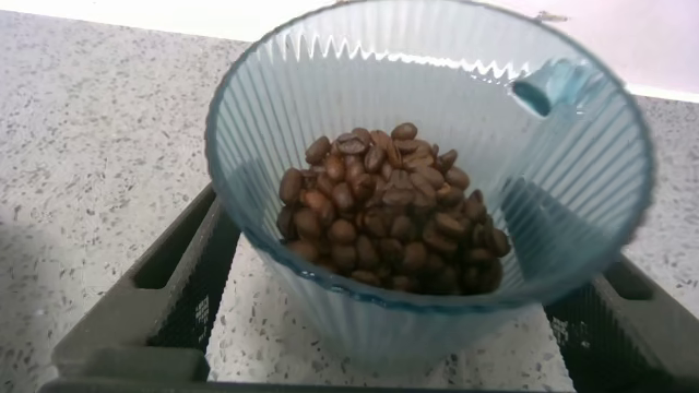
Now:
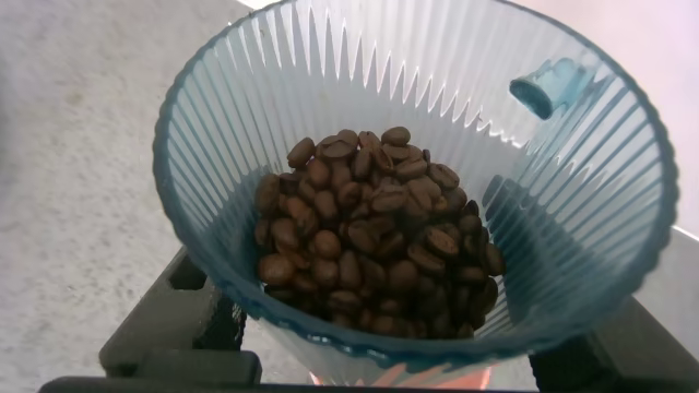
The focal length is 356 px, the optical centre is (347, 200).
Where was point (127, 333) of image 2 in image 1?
on the gripper
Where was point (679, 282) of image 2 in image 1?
out of view
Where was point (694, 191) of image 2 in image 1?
out of view
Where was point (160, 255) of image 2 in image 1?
out of view
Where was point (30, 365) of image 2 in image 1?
out of view
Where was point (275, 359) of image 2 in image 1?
out of view
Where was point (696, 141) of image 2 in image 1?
out of view
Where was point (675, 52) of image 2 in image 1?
out of view
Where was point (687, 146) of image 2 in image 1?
out of view
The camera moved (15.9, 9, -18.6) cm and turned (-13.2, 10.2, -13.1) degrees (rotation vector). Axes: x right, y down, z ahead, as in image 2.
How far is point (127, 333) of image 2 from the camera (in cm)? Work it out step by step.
In image 1: it moves with the camera, so can't triangulate
Depth ≈ 6.8 cm
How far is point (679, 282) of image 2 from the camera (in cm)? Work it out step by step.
In image 1: out of view, so can't triangulate
Depth ≈ 44.0 cm
